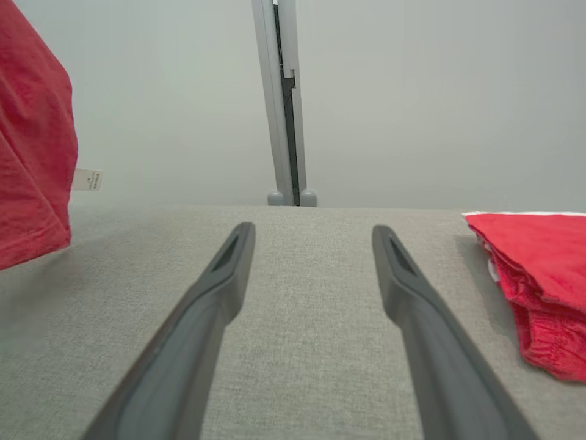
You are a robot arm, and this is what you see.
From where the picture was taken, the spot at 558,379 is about 166 mm away.
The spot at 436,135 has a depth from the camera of 576 mm.
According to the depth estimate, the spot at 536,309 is 174 mm from the camera.
